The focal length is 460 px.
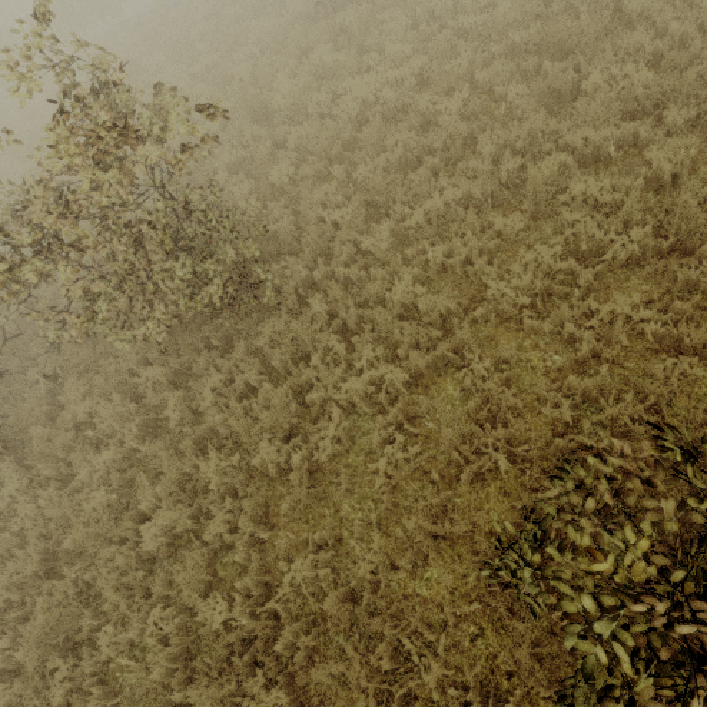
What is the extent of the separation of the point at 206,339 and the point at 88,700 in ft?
15.4

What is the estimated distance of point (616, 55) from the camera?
697 cm

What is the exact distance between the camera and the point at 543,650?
396cm

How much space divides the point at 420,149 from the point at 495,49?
7.90ft

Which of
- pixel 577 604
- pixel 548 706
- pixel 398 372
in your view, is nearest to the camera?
pixel 577 604

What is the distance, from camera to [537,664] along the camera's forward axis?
3.96 m

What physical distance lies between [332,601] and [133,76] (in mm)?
15674

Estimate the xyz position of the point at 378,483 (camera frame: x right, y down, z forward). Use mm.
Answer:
(255, 1342, 4849)

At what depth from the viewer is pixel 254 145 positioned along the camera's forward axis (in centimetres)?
918

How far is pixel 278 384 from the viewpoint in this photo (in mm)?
6608

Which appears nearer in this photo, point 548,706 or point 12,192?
point 548,706

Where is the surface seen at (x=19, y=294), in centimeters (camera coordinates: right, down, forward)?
(-386, -69, 518)

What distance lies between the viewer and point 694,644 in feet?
8.06

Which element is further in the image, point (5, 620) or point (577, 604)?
point (5, 620)

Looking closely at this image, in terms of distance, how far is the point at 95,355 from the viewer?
773cm

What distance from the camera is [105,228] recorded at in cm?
530

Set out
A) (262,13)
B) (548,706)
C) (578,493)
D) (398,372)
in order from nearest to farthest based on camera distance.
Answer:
(578,493) → (548,706) → (398,372) → (262,13)

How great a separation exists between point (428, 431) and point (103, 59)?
209 inches

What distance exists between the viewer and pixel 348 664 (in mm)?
4520

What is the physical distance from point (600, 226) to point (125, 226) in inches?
216

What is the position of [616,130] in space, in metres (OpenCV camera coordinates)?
(3.45, -2.94, 6.00)

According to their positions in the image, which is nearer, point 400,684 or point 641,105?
point 400,684

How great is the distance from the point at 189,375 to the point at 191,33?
11556 millimetres
